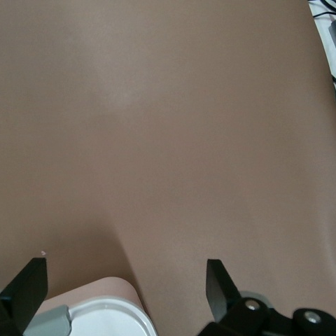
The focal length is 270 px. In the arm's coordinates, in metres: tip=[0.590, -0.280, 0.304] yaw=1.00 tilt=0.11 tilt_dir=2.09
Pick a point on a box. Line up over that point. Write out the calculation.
Box: at (101, 310)
Going straight down, the gripper lands at: (129, 207)
Gap right in the image ≈ -0.034 m
Gap up in the image ≈ -0.100 m
Image right, in the arm's axes = (cos(yaw), sin(yaw)) = (cos(1.00), sin(1.00)) = (0.540, 0.841)
Image up, in the arm's axes = (-sin(yaw), cos(yaw)) = (-0.841, 0.540)
Move = gap right × image right + gap up × image up = -0.034 × (0.540, 0.841) + (-0.100) × (-0.841, 0.540) = (0.066, -0.083) m
Goal = tip + move = (0.590, -0.280) + (0.066, -0.083) = (0.656, -0.363) m
Distance to move = √(0.066² + (-0.083)²) = 0.106 m
Lined up before moving (within 0.02 m)? 0.106 ≥ 0.02, so no
